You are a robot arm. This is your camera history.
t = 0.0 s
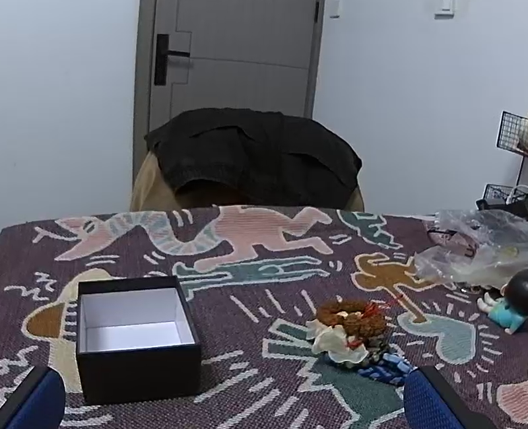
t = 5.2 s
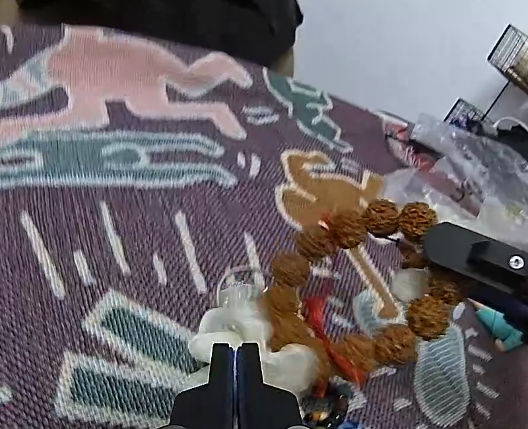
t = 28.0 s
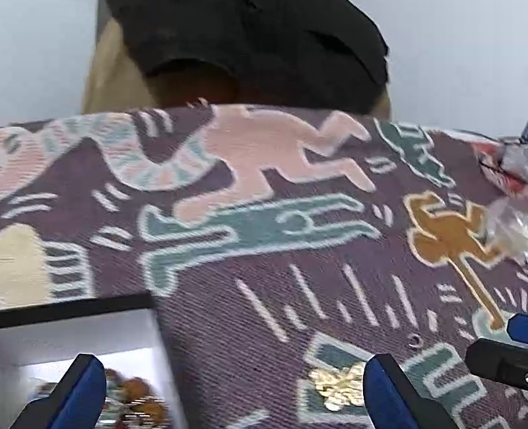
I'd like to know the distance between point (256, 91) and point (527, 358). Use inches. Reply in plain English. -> Close to 22.6 inches.
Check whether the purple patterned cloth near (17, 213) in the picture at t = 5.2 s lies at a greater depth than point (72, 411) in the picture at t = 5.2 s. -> yes
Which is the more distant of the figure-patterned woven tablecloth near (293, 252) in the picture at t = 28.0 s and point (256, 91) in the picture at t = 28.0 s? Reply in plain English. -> That's point (256, 91) in the picture at t = 28.0 s.
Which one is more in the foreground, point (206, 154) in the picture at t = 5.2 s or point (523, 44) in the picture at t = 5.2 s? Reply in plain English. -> Should be point (206, 154) in the picture at t = 5.2 s.
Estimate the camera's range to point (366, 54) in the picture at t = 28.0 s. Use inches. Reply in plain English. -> Point (366, 54) in the picture at t = 28.0 s sits about 25.7 inches away.
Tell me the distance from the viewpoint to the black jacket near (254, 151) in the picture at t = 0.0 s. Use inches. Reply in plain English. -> 35.5 inches, roughly.
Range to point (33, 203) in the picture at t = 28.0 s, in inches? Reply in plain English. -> I'd estimate 12.5 inches.
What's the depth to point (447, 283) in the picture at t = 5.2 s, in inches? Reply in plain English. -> Point (447, 283) in the picture at t = 5.2 s sits about 6.0 inches away.
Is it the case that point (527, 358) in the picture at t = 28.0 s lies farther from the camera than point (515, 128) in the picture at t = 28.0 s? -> no
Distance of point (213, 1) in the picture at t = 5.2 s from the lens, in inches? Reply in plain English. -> 21.1 inches from the camera.
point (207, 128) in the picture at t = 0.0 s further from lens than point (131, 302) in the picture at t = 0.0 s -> yes
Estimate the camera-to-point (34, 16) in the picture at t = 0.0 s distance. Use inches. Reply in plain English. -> Close to 54.9 inches.
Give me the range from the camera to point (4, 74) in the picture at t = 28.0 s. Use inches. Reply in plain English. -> Roughly 51.5 inches from the viewpoint.
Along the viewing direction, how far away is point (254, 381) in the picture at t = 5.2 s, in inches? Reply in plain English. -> The camera is 3.9 inches from point (254, 381) in the picture at t = 5.2 s.
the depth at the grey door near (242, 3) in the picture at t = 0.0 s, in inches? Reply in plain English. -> Maybe 67.6 inches.
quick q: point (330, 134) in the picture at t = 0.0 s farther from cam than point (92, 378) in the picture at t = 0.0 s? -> yes
